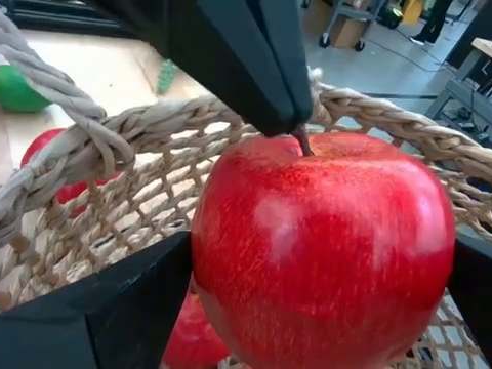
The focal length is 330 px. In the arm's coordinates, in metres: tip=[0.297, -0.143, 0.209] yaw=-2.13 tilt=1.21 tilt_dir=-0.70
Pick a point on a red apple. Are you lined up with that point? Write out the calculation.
Red apple: pixel (323, 246)
Spot straight below the gripper: (314, 242)
Error right in the image ≈ -0.010 m, ignoring height (the point only appears right of the landing spot because of the viewpoint)
Error up in the image ≈ -0.023 m
Image right, in the arm's axes = (cos(yaw), sin(yaw)) = (cos(-2.13), sin(-2.13)) = (-0.531, -0.848)
Image up, in the arm's axes = (-sin(yaw), cos(yaw)) = (0.848, -0.531)
Move = error right · image right + error up · image up = -0.010 · (-0.531, -0.848) + (-0.023) · (0.848, -0.531) = (-0.014, 0.021) m
Goal = tip + move = (0.297, -0.143) + (-0.014, 0.021) = (0.283, -0.122) m
Distance to move = √((-0.014)² + 0.021²) = 0.025 m
Lined up (within 0.02 m)? 0.025 ≥ 0.02, so no
